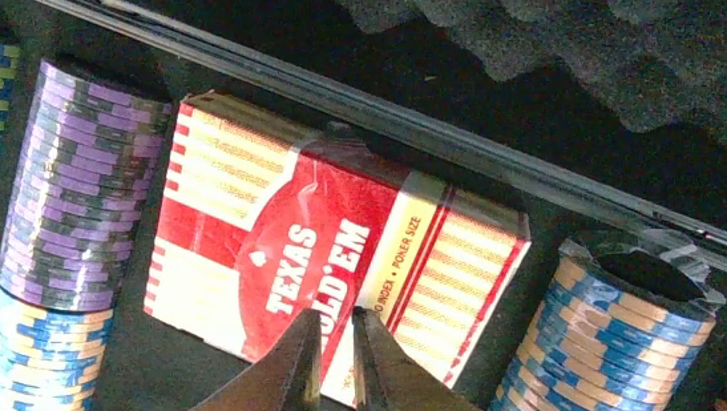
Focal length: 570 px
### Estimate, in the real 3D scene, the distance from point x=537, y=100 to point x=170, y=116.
around 0.099 m

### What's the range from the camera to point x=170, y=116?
around 0.164 m

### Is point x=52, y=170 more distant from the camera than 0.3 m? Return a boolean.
false

